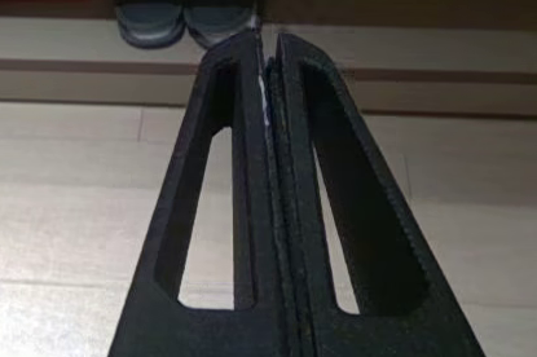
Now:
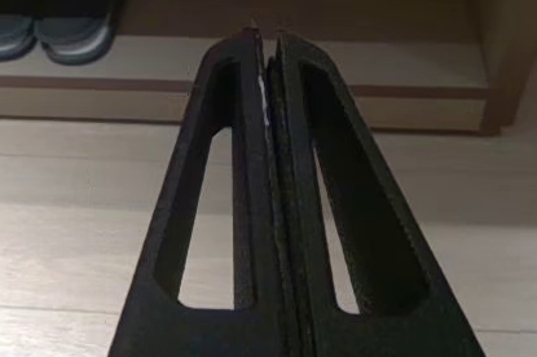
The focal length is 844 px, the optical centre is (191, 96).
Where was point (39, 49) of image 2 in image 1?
[189, 37]
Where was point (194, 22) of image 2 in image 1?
[338, 11]
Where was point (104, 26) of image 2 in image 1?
[252, 15]
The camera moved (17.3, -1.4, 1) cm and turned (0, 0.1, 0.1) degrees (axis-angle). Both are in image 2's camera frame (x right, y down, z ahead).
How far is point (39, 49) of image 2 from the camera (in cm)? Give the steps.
Same point in image 1: (189, 37)
Lens distortion: small
Without the rotation = (189, 37) rotated by (0, -0.1, -0.1) degrees = (187, 37)
Shift in x = 187 - 39 = 148 px
Pixels from centre = 187 - 191 = -4 px
Depth = (focal length * move right - pixels from centre * move ahead) / shift = (844 * 17.3 - (-4) * 1) / 148 = (14601.2 - (-4)) / 148 = 14605.2 / 148 = 98.7 cm
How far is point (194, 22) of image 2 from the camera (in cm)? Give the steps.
Same point in image 1: (338, 11)
Lens distortion: small
Without the rotation = (338, 11) rotated by (0, -0.1, -0.1) degrees = (336, 11)
Shift in x = 336 - 194 = 142 px
Pixels from centre = 336 - 191 = 145 px
Depth = (focal length * move right - pixels from centre * move ahead) / shift = (844 * 17.3 - 145 * 1) / 142 = (14601.2 - 145) / 142 = 14456.2 / 142 = 101.8 cm
